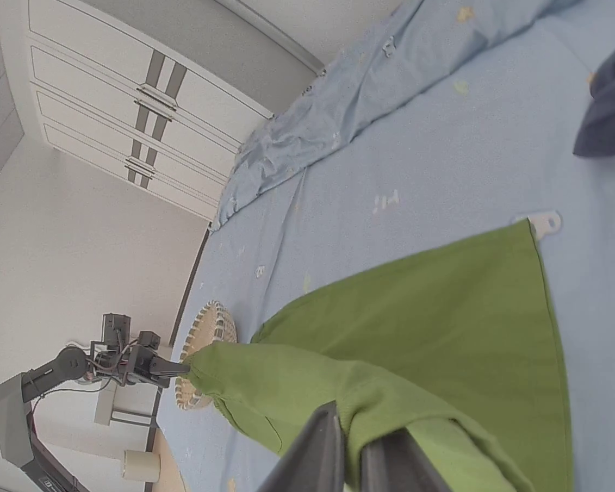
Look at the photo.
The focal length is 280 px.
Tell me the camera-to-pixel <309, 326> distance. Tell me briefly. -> Pixel <309, 326> sits about 43.5 cm away.
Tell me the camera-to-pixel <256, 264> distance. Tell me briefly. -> 74.9 cm or so.
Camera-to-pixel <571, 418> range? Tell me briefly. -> It's about 13.2 cm away.
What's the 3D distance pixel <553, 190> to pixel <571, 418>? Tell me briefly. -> roughly 20.9 cm
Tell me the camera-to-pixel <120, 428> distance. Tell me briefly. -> I'd estimate 270.6 cm.
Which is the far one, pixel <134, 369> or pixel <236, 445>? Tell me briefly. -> That's pixel <236, 445>.
